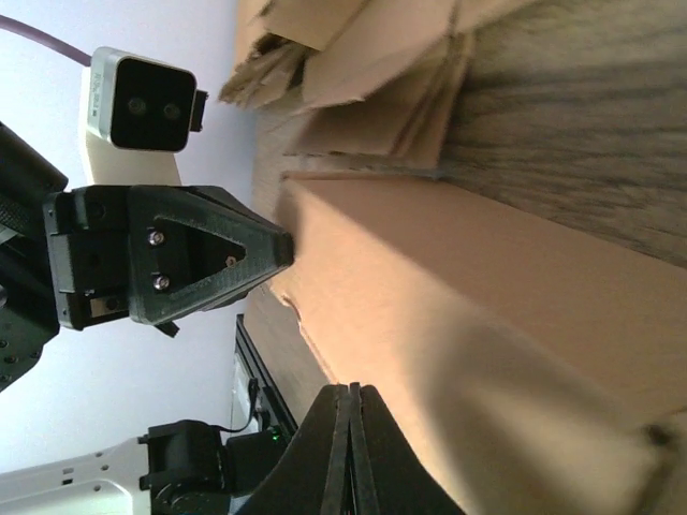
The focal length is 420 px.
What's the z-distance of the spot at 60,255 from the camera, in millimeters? I'd estimate 189 millimeters.
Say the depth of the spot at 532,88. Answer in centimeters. Maybe 18.0 centimeters.
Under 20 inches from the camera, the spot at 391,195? yes
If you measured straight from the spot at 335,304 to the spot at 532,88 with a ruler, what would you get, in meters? Best guess: 0.129 meters.
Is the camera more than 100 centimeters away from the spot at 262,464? no
